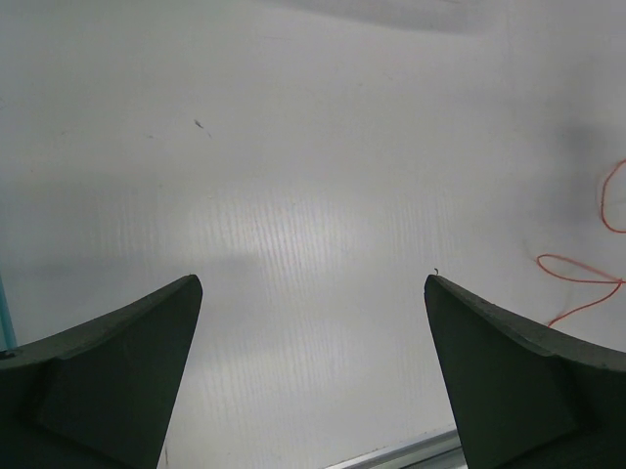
- the spot at [492, 309]-the spot at [550, 244] closer to camera: the spot at [492, 309]
- depth reading for the spot at [578, 403]: 6 centimeters
- Distance (the spot at [492, 309], the spot at [544, 148]): 35 centimeters
